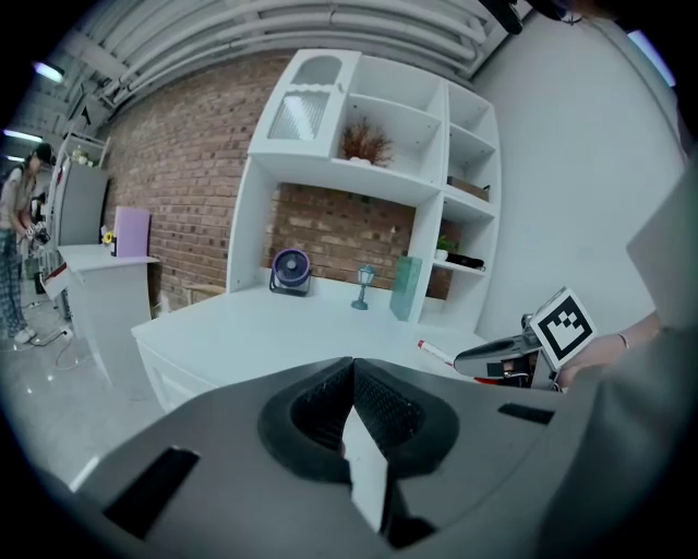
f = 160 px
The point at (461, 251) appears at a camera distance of 72.2 cm.
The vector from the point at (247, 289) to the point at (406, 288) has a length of 63.3 cm.
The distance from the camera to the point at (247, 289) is 60.9 cm.
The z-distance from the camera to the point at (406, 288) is 60.2 cm.
